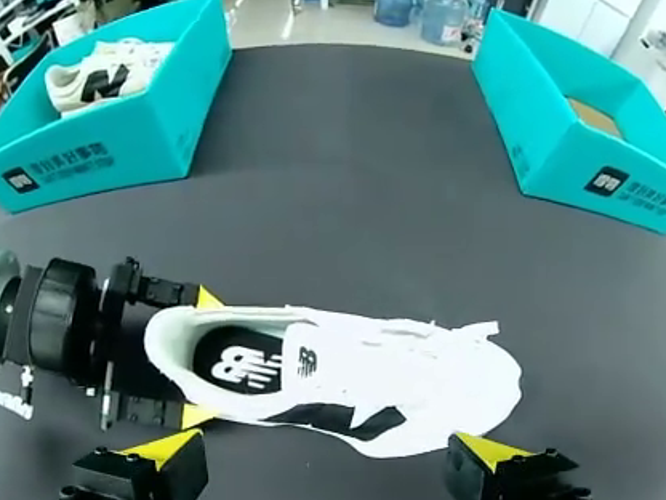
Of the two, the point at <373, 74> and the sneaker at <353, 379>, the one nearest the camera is the sneaker at <353, 379>.
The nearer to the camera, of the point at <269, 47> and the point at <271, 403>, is the point at <271, 403>.
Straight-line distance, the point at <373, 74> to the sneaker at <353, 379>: 465 millimeters.
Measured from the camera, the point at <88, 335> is 172 millimeters away.
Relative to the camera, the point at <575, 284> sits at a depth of 334 millimeters.
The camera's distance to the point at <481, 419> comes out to 223 millimeters.
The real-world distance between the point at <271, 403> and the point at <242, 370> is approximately 59 millimeters.
